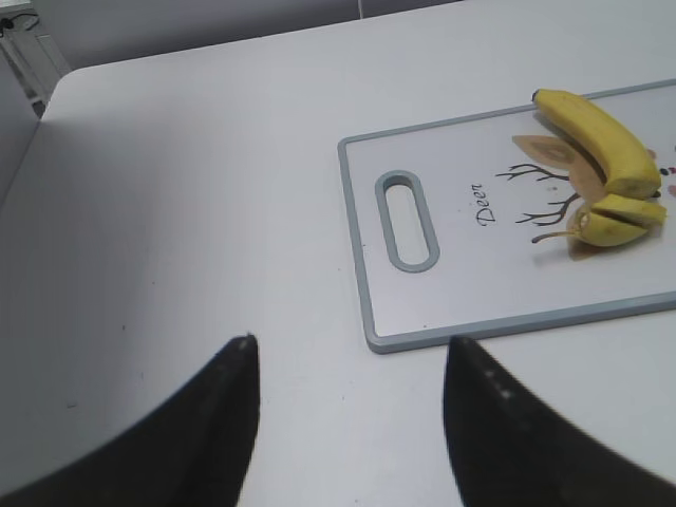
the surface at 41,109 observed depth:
698mm
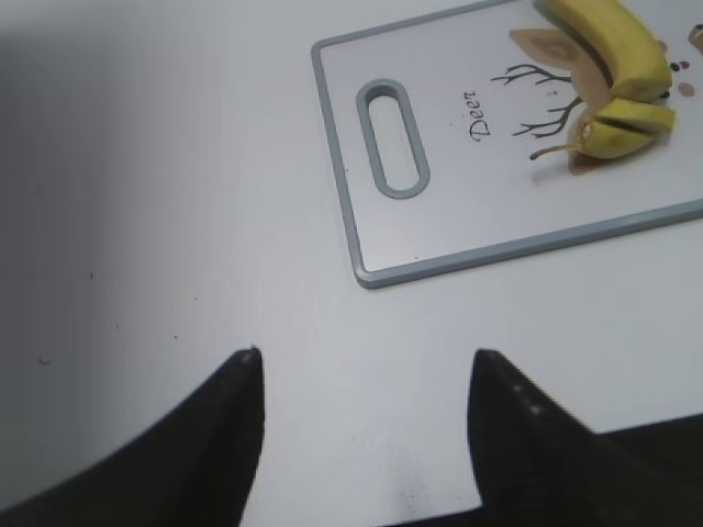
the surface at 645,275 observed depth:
334mm
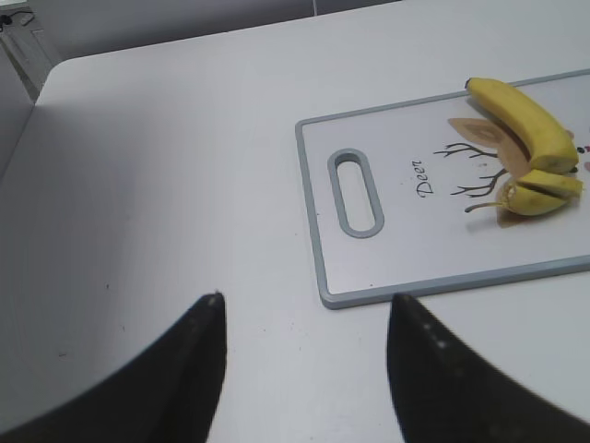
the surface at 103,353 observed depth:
363mm
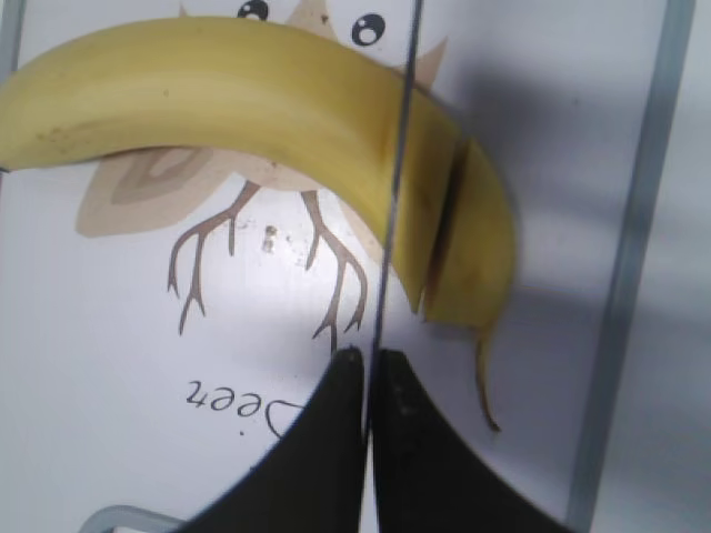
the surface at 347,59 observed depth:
140mm
